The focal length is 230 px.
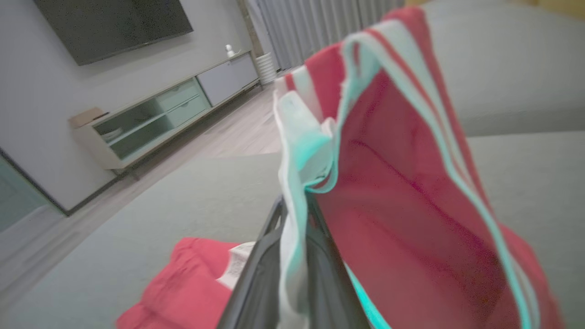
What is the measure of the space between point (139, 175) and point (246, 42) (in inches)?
91.36

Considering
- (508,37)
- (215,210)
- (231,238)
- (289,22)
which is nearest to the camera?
(231,238)

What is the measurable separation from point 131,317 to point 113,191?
198.2cm

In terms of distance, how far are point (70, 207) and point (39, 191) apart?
20.7 centimetres

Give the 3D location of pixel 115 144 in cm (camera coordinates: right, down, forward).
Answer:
(-135.8, -29.5, 169.8)

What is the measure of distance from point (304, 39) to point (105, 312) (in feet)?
12.777

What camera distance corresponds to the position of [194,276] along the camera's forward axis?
20.6cm

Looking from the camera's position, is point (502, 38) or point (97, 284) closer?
point (97, 284)

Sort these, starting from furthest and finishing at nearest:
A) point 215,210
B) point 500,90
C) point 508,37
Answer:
point 508,37 > point 500,90 > point 215,210

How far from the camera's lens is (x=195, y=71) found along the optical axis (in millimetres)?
2408

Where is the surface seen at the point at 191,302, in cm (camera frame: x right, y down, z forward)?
(-8.5, 10.1, 18.8)

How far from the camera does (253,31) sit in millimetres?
2914

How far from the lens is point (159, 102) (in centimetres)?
184.6

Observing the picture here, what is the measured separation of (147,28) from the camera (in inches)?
76.31

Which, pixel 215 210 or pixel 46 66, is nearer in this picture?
pixel 215 210

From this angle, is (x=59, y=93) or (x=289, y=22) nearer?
(x=59, y=93)

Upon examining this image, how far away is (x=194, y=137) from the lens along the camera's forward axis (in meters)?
2.183

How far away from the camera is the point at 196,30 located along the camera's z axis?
7.952 feet

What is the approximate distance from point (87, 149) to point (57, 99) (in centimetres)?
38.0

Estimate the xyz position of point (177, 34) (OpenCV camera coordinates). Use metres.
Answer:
(-1.139, -1.458, 2.171)

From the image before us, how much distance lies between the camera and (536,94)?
340mm

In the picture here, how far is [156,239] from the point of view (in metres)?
0.315

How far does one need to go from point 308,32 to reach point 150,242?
3.761 meters
